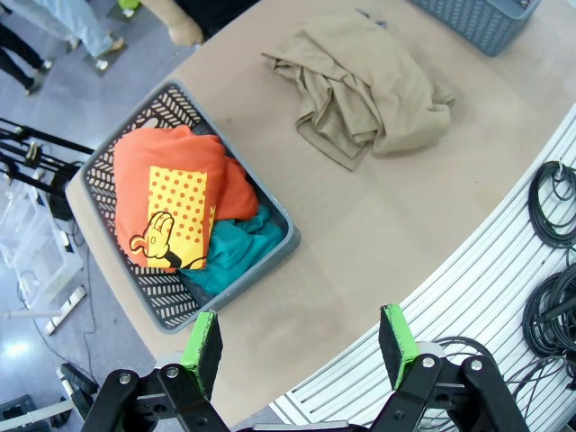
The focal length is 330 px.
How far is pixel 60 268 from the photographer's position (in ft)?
4.837

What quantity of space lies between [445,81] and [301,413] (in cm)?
67.9

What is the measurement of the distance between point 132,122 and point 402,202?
0.427m

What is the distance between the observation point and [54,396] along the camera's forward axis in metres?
1.532

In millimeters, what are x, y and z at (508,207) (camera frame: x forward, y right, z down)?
(556, 450, -18)

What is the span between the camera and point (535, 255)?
0.529m

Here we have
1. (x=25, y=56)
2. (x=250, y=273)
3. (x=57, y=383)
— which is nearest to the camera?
(x=250, y=273)

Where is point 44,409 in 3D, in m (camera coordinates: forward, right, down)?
(1.198, -1.330, 1.065)

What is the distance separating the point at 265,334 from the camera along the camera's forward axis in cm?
48.0

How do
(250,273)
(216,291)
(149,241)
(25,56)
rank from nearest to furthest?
(250,273) → (149,241) → (216,291) → (25,56)

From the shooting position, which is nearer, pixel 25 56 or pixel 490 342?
pixel 490 342

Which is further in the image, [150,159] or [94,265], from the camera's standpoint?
[94,265]

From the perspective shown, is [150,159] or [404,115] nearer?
[150,159]

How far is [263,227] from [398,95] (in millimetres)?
279

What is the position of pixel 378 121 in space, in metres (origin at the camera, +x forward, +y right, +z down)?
(0.447, 0.133, -0.136)

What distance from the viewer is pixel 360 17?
1.520ft

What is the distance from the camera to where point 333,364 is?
22.99 inches

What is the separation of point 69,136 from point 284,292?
202.3cm

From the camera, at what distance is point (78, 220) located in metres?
0.588

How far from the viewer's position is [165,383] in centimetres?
9.0

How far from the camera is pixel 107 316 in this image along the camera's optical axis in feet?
4.962

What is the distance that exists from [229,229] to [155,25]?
197.5cm
